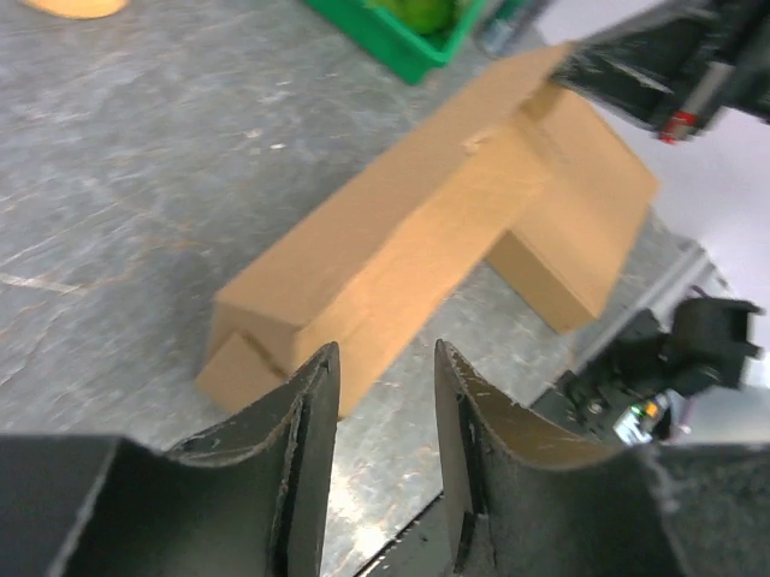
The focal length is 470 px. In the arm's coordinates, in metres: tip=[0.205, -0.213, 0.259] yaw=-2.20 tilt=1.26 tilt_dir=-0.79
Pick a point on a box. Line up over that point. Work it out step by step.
Box: pixel (359, 275)
Where the gripper would land: (249, 418)
Error right in the image ≈ 0.013 m
Error up in the image ≈ 0.049 m
Image right, in the arm's axes = (cos(yaw), sin(yaw)) = (cos(-2.20), sin(-2.20)) = (-0.589, -0.808)
Image up, in the arm's axes = (-sin(yaw), cos(yaw)) = (0.808, -0.589)
Move = error right × image right + error up × image up = 0.013 × (-0.589, -0.808) + 0.049 × (0.808, -0.589) = (0.032, -0.039) m
New position = tip + move = (0.205, -0.213) + (0.032, -0.039) = (0.237, -0.252) m
Distance to move = √(0.032² + (-0.039)²) = 0.050 m
Already lined up (within 0.02 m)? 0.050 ≥ 0.02, so no
